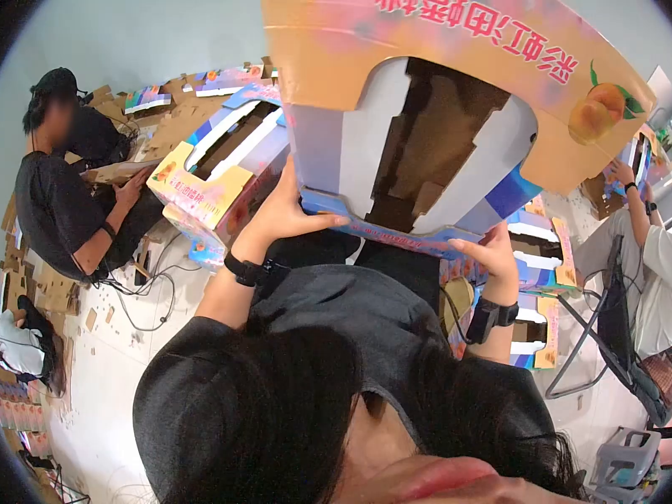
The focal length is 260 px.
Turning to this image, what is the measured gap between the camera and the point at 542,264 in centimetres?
59.0

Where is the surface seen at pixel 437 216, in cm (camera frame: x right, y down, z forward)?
(11.8, -4.2, 28.4)

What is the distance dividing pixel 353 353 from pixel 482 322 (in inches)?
7.73

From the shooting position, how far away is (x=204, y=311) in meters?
0.342

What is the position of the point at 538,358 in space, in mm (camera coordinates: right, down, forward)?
(640, 345, 577)

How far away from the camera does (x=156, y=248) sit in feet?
3.173

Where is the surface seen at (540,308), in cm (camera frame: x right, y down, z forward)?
(67.6, 19.3, 63.8)

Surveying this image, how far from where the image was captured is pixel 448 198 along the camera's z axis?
24.0 cm

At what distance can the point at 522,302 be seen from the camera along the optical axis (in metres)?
0.654

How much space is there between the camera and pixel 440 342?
41.7cm

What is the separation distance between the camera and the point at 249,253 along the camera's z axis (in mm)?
348

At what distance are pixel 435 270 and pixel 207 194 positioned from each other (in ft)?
1.502

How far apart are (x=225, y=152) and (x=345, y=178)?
43.9cm

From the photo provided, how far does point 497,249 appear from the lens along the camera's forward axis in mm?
302

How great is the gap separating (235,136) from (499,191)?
0.624 m

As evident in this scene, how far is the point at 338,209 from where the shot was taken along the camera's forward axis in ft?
1.093

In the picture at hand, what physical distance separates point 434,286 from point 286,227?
11.90 inches
